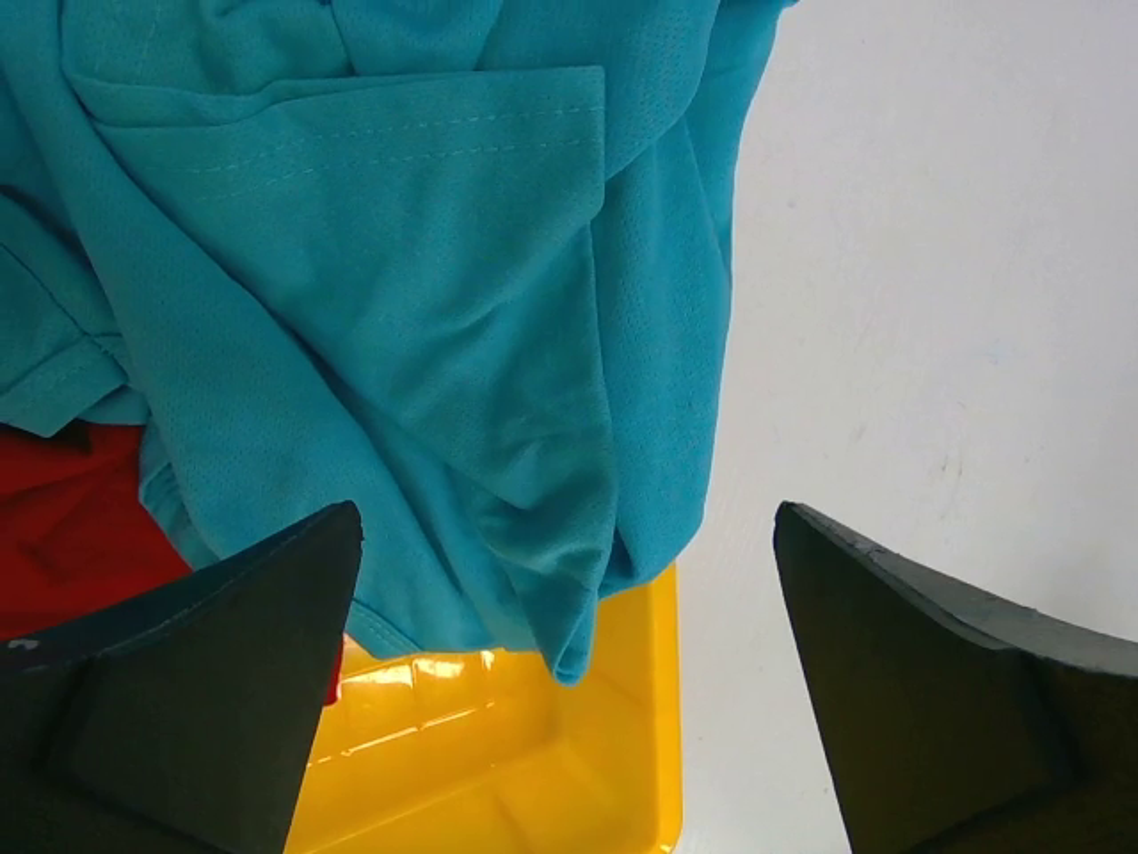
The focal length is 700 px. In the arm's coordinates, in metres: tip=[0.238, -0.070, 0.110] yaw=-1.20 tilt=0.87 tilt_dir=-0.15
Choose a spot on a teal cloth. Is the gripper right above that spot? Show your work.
Teal cloth: pixel (388, 257)
Where the gripper would land: (476, 479)
Gap right in the picture ≈ -0.022 m
Gap up in the picture ≈ 0.058 m
Picture right, in the arm's axes = (cos(yaw), sin(yaw)) = (cos(-1.20), sin(-1.20)) = (0.362, -0.932)
Picture up, in the arm's axes = (-sin(yaw), cos(yaw)) = (0.932, 0.362)
Move = gap right × picture right + gap up × picture up = -0.022 × (0.362, -0.932) + 0.058 × (0.932, 0.362) = (0.046, 0.042) m
New position = tip + move = (0.238, -0.070) + (0.046, 0.042) = (0.284, -0.028) m
Length of the move = √(0.046² + 0.042²) = 0.062 m
Lined up (within 0.02 m)? 0.062 ≥ 0.02, so no
